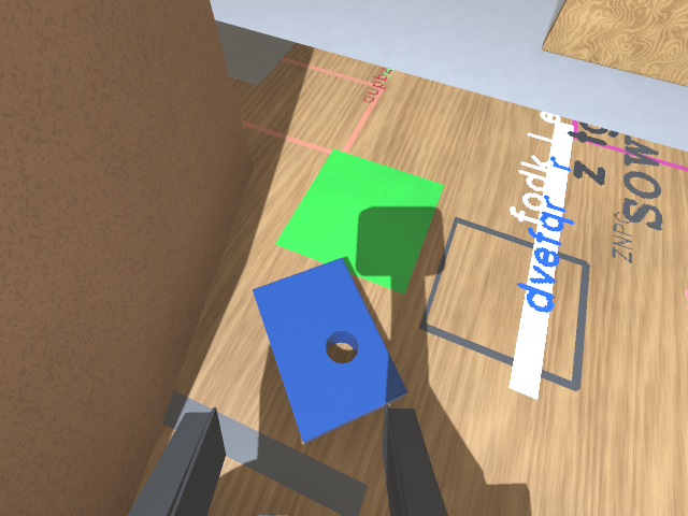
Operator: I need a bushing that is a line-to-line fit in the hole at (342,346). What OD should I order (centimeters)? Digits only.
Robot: 1.3
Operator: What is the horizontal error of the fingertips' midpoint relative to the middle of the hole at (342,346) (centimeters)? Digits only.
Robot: 3.3
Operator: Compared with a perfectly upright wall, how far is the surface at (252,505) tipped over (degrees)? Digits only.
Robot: 90
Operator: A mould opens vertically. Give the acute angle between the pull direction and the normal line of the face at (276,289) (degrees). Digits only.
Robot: 0
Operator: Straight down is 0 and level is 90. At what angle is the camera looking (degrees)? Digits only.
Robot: 30
